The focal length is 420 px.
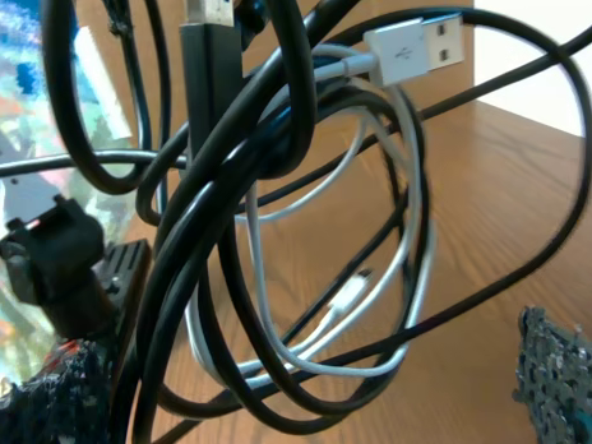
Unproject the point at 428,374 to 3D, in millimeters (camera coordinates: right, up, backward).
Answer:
(114, -131, -355)

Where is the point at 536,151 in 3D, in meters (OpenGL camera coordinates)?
(0.400, 0.118, -0.683)

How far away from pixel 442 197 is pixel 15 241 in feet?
1.747

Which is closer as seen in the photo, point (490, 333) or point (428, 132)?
point (490, 333)

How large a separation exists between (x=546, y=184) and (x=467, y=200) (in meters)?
0.116

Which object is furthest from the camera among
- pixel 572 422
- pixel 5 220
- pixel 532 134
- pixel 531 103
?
pixel 531 103

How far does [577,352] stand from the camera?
2.96 inches

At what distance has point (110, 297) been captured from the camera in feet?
1.658

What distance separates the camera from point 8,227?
0.364 metres

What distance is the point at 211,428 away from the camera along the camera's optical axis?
1.154 ft

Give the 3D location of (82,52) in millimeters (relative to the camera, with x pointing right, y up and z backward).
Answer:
(-436, 345, -841)

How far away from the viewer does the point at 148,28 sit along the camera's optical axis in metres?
0.835

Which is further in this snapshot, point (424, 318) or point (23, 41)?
point (23, 41)

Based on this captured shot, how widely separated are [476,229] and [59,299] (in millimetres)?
484

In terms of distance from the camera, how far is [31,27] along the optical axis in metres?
0.812

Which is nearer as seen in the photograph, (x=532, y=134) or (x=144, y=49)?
(x=532, y=134)

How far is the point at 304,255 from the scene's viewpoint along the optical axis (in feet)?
1.814

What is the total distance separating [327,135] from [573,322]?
68.0 centimetres

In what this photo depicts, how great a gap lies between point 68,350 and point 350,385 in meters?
0.287

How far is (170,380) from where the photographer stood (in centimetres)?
40.9

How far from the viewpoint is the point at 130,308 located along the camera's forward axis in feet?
1.675

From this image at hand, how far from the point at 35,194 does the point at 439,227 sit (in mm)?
463

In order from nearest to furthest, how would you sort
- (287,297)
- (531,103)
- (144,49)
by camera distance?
(287,297), (531,103), (144,49)
